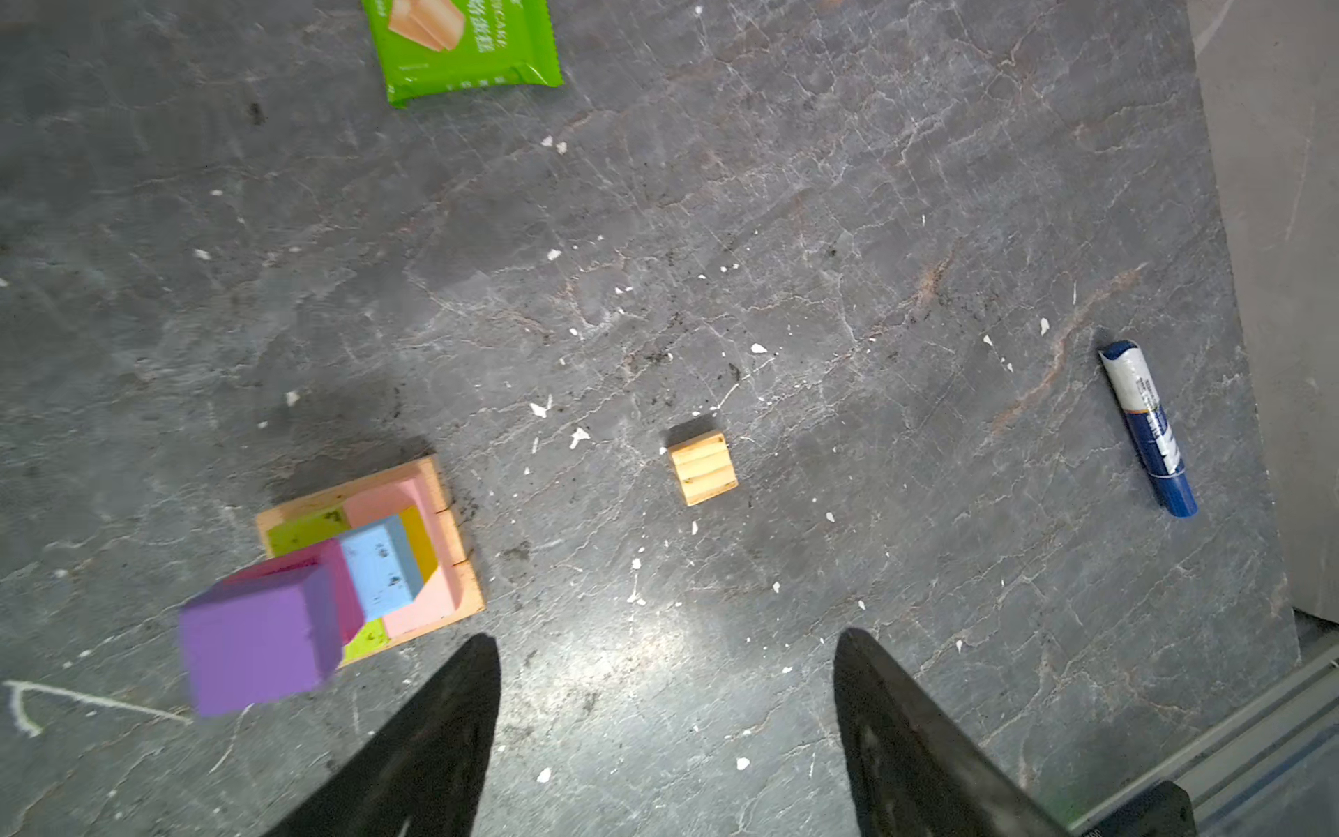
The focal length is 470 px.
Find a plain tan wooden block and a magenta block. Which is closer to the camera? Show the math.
Plain tan wooden block: pixel (699, 457), depth ≈ 25.0 cm
Magenta block: pixel (323, 553), depth ≈ 14.9 cm
Comparison: 14.9 < 25.0
Closer: magenta block
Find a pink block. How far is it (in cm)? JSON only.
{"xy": [365, 503], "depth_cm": 20.0}
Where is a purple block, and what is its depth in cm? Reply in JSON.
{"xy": [258, 632], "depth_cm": 12.9}
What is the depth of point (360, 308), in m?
0.225
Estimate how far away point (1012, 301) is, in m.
0.311
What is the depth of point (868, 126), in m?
0.284
